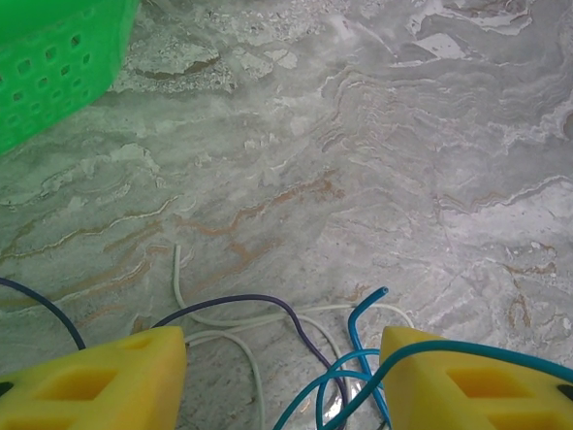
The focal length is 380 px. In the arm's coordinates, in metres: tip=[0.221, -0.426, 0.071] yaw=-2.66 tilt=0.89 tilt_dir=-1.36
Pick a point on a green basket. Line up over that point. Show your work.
Green basket: pixel (45, 50)
Where the gripper would land: (238, 353)
Error right in the picture: about -0.065 m
Error up in the picture: about 0.066 m
Picture right, in the arm's axes = (cos(yaw), sin(yaw)) = (cos(-2.66), sin(-2.66)) = (-0.886, -0.463)
Picture up, in the arm's axes = (-sin(yaw), cos(yaw)) = (0.463, -0.886)
Move = error right * picture right + error up * picture up = -0.065 * (-0.886, -0.463) + 0.066 * (0.463, -0.886) = (0.088, -0.028) m
Target = tip + move = (0.221, -0.426) + (0.088, -0.028) = (0.309, -0.454) m
Length of the move = sqrt(0.088^2 + (-0.028)^2) = 0.092 m
Lined up before the move (within 0.02 m)? 0.092 >= 0.02, so no
